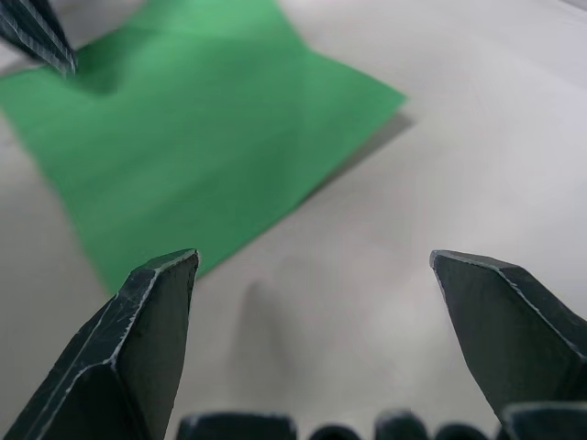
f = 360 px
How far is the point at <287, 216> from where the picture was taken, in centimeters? ~14.8 cm
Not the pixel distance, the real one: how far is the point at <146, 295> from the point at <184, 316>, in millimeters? ~24 mm
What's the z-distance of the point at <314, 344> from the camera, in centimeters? ~12.3 cm
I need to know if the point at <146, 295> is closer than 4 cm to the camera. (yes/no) No
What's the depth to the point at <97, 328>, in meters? ~0.061 m
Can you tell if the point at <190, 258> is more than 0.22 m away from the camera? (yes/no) No
